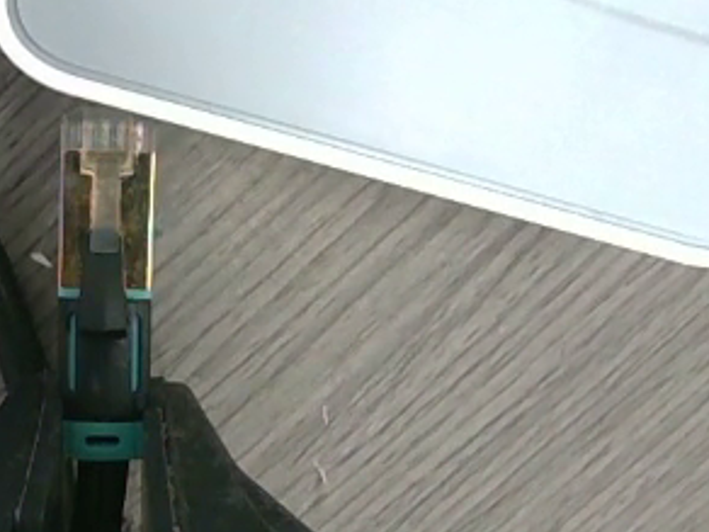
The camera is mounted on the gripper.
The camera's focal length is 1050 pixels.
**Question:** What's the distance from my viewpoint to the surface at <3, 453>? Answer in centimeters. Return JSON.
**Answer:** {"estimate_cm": 10.5}

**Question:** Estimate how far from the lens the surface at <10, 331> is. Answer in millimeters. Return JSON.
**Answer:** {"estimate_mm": 144}

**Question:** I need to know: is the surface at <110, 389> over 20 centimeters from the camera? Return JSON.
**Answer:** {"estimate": false}

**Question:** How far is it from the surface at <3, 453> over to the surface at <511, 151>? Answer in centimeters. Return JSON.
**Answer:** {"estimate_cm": 6.9}

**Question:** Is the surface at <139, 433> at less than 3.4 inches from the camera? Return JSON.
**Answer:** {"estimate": false}

